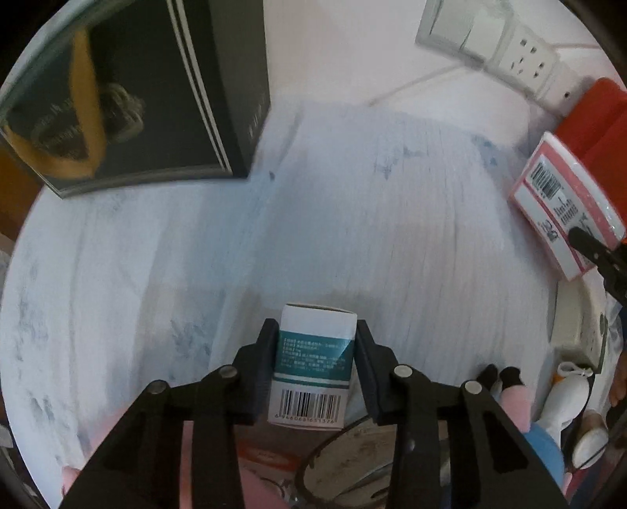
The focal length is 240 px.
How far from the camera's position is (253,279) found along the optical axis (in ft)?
0.491

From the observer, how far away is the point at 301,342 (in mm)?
102

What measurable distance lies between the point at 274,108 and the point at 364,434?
289mm

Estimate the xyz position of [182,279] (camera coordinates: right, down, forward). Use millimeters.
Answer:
(-89, 10, 149)

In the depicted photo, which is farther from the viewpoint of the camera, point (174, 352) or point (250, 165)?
point (250, 165)

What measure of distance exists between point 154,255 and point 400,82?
12.37 inches

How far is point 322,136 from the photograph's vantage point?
0.636 ft

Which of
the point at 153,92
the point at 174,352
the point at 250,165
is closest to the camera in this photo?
the point at 153,92

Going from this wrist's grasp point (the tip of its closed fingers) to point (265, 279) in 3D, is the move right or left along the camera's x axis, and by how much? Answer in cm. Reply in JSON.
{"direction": "left", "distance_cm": 3.0}

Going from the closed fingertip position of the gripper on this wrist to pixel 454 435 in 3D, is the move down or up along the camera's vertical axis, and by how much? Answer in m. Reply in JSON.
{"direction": "down", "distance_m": 0.022}

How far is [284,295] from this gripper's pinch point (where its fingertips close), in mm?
28

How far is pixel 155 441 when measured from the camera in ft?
0.136

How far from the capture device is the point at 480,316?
0.145 m

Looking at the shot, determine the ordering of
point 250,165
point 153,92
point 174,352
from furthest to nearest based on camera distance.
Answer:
1. point 250,165
2. point 174,352
3. point 153,92

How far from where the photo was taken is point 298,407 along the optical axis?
9.4cm

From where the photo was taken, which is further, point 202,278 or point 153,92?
point 202,278

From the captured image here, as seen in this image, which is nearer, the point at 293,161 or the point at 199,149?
the point at 199,149

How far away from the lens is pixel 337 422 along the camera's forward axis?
9.3cm

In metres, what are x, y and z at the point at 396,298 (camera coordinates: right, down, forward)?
(0.055, 0.023, 0.149)

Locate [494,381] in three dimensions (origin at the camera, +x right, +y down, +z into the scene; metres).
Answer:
(0.138, 0.088, 0.127)

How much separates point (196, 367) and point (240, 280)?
65 mm

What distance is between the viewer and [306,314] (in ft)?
0.349

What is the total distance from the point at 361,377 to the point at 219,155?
16.7 centimetres

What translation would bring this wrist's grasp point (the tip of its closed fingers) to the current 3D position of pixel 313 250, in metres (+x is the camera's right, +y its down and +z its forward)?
(0.001, -0.044, 0.027)

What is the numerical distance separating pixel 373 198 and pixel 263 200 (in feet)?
0.267

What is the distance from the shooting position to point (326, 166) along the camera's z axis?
0.596ft

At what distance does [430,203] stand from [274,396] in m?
0.174
